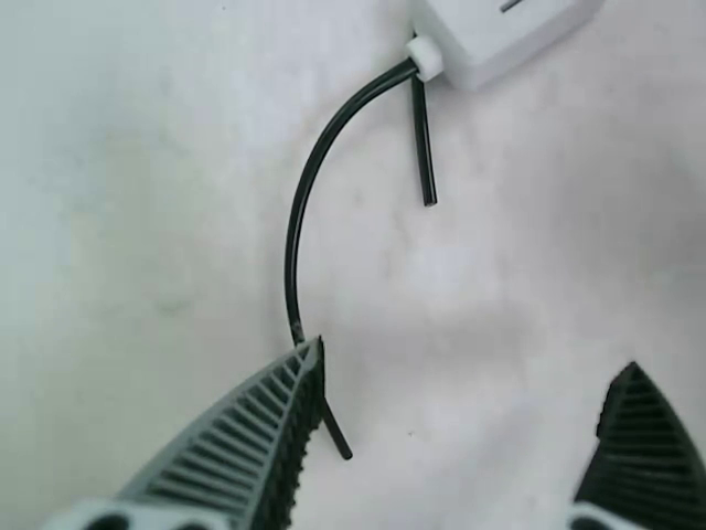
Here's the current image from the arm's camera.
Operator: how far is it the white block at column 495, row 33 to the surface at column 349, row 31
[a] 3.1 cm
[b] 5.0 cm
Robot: b
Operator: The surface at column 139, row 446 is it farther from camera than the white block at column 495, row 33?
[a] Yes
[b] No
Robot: a
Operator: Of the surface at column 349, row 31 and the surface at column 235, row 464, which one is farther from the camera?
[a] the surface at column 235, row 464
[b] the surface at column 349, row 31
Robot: b
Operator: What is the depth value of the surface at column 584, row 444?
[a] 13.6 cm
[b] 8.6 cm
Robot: a
